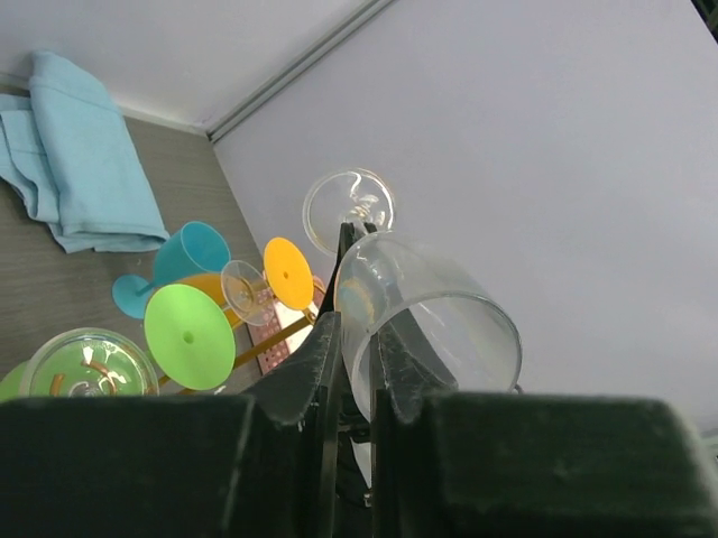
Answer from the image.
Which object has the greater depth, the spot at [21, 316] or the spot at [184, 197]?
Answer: The spot at [184, 197]
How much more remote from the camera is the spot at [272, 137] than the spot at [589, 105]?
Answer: 0.252 meters
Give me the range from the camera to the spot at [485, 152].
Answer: 0.863 meters
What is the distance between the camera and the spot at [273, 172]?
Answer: 1.047 meters
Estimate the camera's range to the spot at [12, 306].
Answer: 0.523 meters
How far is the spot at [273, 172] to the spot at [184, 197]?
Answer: 0.240 meters
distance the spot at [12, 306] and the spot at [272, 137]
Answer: 0.665 meters
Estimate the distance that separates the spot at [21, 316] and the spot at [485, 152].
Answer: 0.793 meters
